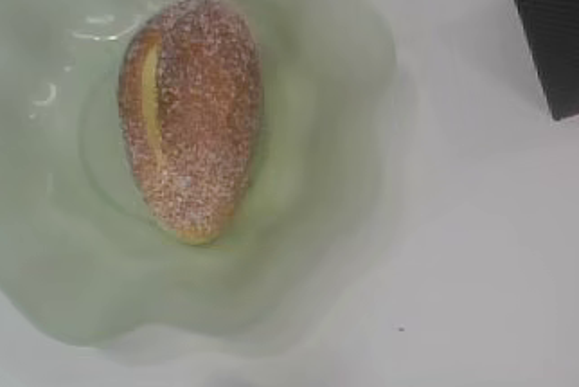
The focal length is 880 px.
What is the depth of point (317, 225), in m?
0.420
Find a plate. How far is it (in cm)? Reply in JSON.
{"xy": [6, 65], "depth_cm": 42.4}
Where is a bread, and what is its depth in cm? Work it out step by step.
Position in the image: (189, 96)
Opposite edges: (121, 119), (259, 119)
Size in the image = 259 − 121 = 138 px
Actual size ≈ 5.9 cm
Depth = focal length × actual size ÷ size in the image = 880 × 5.9 ÷ 138 = 37.6 cm
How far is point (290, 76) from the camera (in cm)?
44.7
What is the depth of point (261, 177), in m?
0.442
